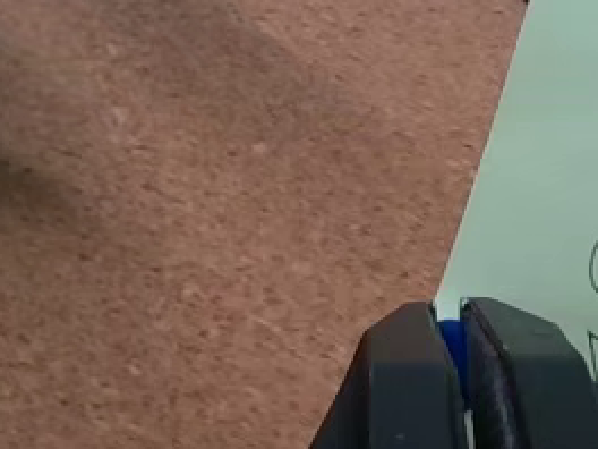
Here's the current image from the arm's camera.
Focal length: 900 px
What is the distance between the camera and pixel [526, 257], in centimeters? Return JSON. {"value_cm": 11.1}
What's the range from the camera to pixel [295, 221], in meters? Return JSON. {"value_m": 0.195}
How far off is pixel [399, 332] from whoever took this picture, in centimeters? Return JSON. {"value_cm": 8.8}
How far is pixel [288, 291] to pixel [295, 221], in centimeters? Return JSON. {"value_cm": 1.9}
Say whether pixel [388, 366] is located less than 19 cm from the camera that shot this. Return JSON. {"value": true}
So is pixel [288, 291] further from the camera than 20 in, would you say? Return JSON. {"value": false}
